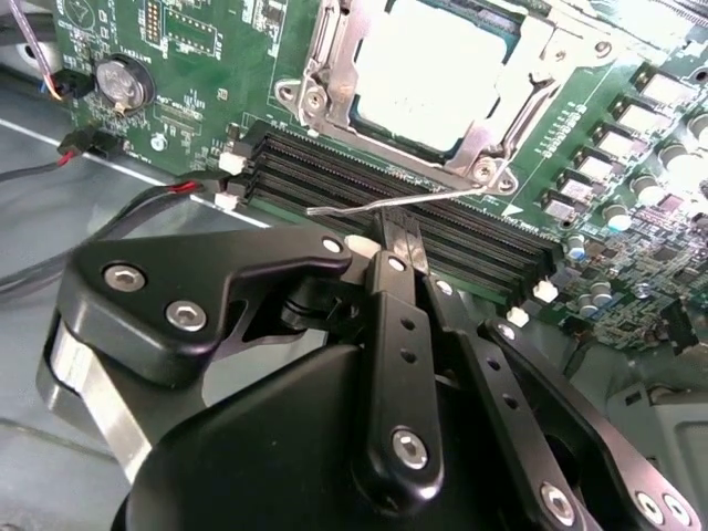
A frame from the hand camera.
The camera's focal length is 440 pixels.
[request] depth from camera for the green motherboard at x=189, y=50
[reply] 16.5 cm.
[request] the depth at the cpu cover at x=329, y=66?
[reply] Somewhere near 15.2 cm.
[request] How far from the camera would you say the point at x=683, y=153 is?
[reply] 14.6 cm.
[request] how far away is the cpu cover at x=329, y=66 from the green motherboard at x=189, y=50
[reply] Just about 5.7 cm.
[request] Depth estimate for the point at x=247, y=44, please.
[reply] 15.9 cm from the camera.
[request] The point at x=83, y=355 closer than the point at x=312, y=313? Return a boolean.
[reply] True
[request] Estimate how far from the lens the point at x=312, y=466 is.
[reply] The camera is 6.3 cm from the point at x=312, y=466.
[request] So how far away from us is the point at x=219, y=332 in this picture?
[reply] It's 7.4 cm away.
